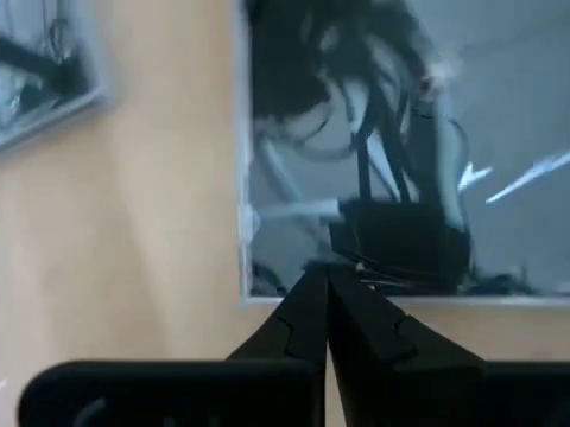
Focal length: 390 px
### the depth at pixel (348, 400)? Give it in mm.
82 mm

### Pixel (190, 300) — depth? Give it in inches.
3.9 in

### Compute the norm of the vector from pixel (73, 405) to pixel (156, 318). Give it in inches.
2.6 in

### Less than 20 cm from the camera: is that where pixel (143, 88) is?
yes

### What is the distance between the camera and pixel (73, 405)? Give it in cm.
3.6 cm

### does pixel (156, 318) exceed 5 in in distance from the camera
no

